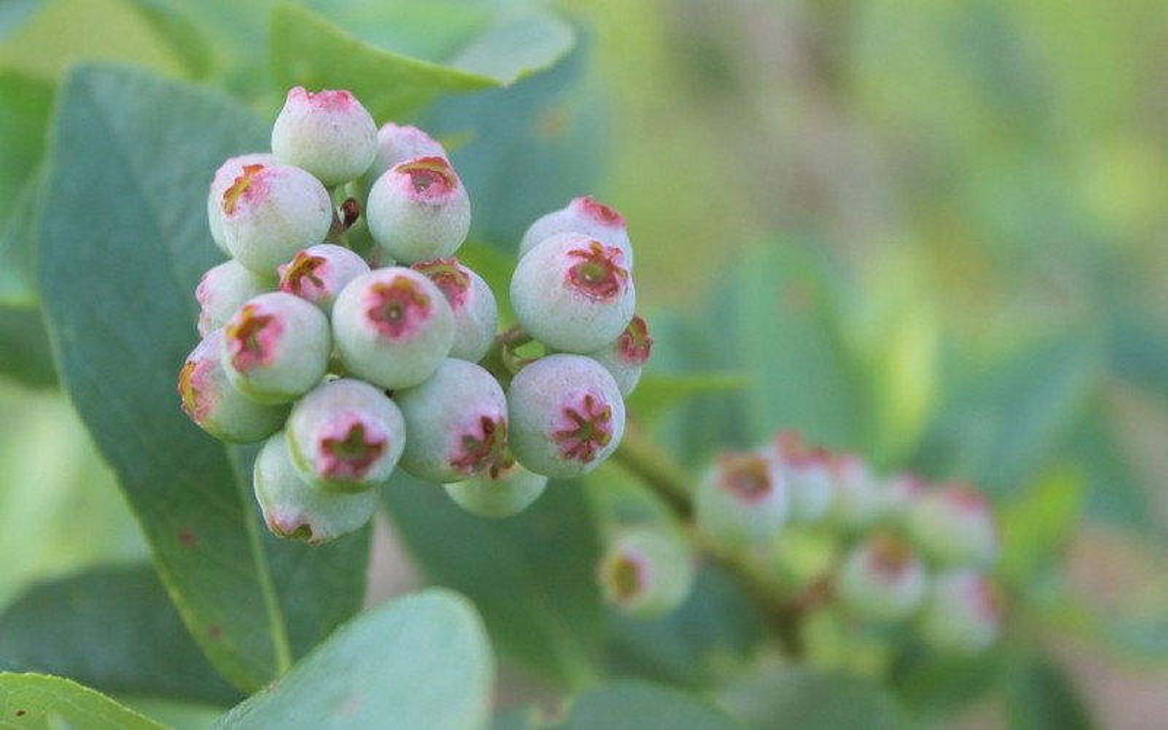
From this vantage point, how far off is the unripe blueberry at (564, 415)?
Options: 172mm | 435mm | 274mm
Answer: 172mm
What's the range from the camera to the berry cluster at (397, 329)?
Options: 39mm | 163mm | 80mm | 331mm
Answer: 163mm
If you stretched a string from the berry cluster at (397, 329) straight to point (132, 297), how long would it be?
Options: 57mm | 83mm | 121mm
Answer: 57mm
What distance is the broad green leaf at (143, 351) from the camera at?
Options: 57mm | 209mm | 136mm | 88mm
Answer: 209mm
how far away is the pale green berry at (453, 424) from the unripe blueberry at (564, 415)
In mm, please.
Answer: 10mm.
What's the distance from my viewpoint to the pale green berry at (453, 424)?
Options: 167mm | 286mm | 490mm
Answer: 167mm
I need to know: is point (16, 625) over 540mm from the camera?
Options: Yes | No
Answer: No
